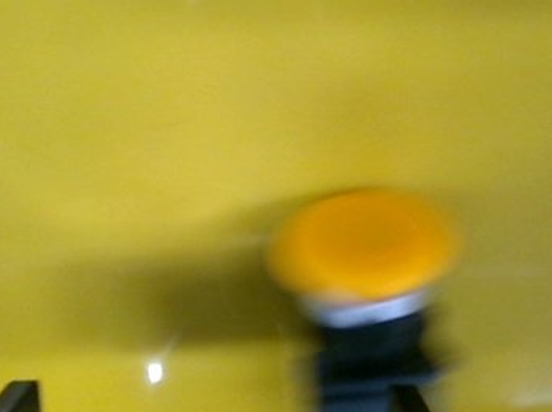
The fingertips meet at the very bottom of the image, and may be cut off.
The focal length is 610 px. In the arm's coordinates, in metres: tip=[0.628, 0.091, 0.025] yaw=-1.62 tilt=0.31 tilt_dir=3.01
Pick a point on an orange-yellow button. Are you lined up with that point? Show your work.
Orange-yellow button: at (366, 270)
Where the gripper would land: (228, 332)
Error right in the image ≈ 0.036 m
Error up in the image ≈ 0.041 m
Image right, in the arm's axes = (cos(yaw), sin(yaw)) = (cos(-1.62), sin(-1.62)) = (-0.049, -0.999)
Image up, in the arm's axes = (-sin(yaw), cos(yaw)) = (0.999, -0.049)
Move = error right × image right + error up × image up = 0.036 × (-0.049, -0.999) + 0.041 × (0.999, -0.049) = (0.039, -0.038) m
Goal = tip + move = (0.628, 0.091) + (0.039, -0.038) = (0.667, 0.053) m
Distance to move = √(0.039² + (-0.038)²) = 0.054 m
Lined up (within 0.02 m)? 0.054 ≥ 0.02, so no
